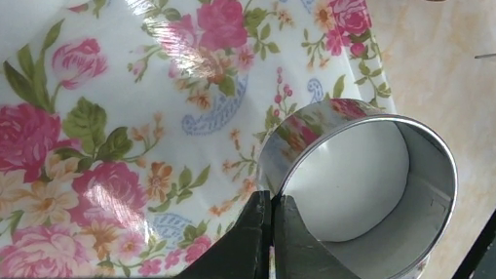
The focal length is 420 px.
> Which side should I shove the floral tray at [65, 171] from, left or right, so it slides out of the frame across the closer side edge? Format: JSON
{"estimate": "right"}
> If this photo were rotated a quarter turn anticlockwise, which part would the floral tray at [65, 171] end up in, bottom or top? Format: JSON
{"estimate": "bottom"}
